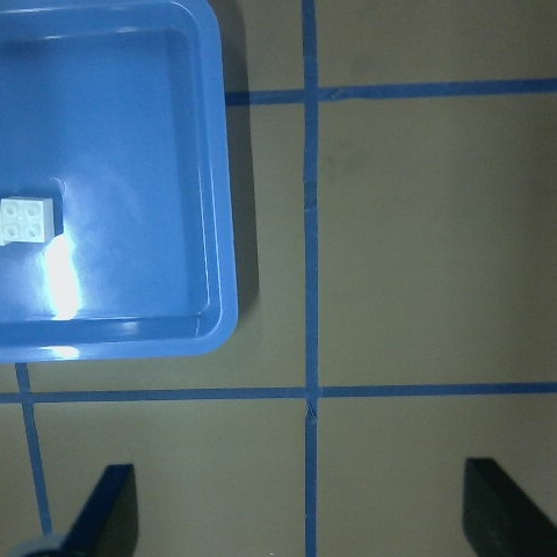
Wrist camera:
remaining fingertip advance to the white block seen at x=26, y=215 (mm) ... 253
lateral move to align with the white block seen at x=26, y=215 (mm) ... 185 to the left
